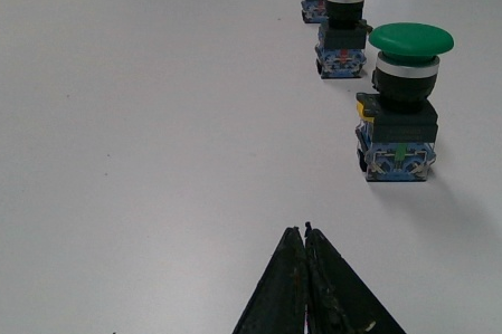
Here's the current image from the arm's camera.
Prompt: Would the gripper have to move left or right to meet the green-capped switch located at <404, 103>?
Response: Should be right.

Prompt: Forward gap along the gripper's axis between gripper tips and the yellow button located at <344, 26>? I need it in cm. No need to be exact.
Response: The yellow button located at <344, 26>: 26 centimetres.

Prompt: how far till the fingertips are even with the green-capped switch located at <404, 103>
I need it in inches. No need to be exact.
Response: Approx. 5 inches.

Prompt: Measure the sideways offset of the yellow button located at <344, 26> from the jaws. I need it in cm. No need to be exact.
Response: 6 centimetres to the right, roughly.

